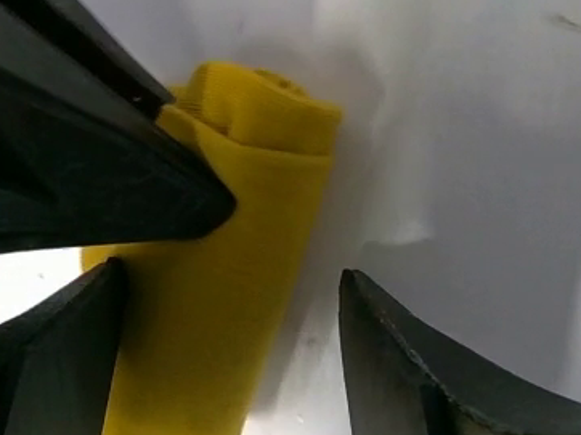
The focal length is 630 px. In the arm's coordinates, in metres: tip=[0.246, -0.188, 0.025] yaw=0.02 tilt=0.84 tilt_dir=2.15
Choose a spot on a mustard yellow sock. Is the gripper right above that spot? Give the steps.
Mustard yellow sock: pixel (211, 297)
Going straight down, the gripper lands at: (231, 281)
Error right in the image ≈ 0.003 m
Error up in the image ≈ 0.000 m
Image right, in the arm's axes = (cos(yaw), sin(yaw)) = (cos(0.02), sin(0.02)) = (1.000, 0.020)
Image up, in the arm's axes = (-sin(yaw), cos(yaw)) = (-0.020, 1.000)
Move = error right × image right + error up × image up = 0.003 × (1.000, 0.020) + 0.000 × (-0.020, 1.000) = (0.003, 0.000) m
Goal = tip + move = (0.246, -0.188) + (0.003, 0.000) = (0.249, -0.188) m
Distance to move = √(0.003² + 0.000²) = 0.003 m
Lined up (within 0.02 m)? 0.003 < 0.02, so yes
